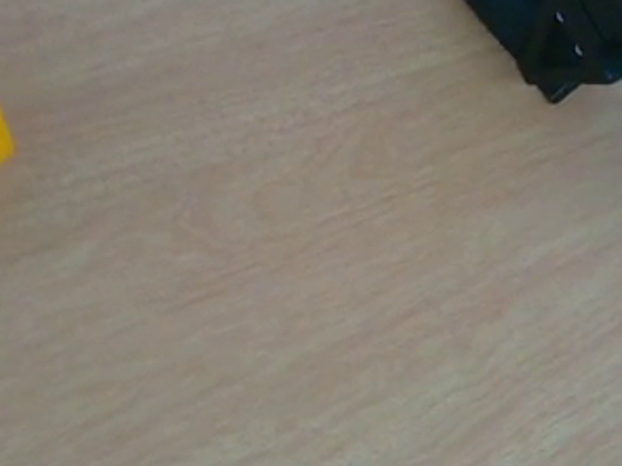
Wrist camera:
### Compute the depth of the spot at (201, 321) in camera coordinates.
Roughly 39.2 centimeters

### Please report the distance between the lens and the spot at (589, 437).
Roughly 43.8 centimeters

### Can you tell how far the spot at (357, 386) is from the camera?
Roughly 40.6 centimeters

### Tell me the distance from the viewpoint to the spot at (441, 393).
Roughly 41.9 centimeters

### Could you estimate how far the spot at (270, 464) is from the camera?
Roughly 37.8 centimeters

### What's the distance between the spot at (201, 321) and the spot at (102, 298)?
Roughly 4.8 centimeters

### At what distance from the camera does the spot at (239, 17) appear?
Roughly 46.4 centimeters

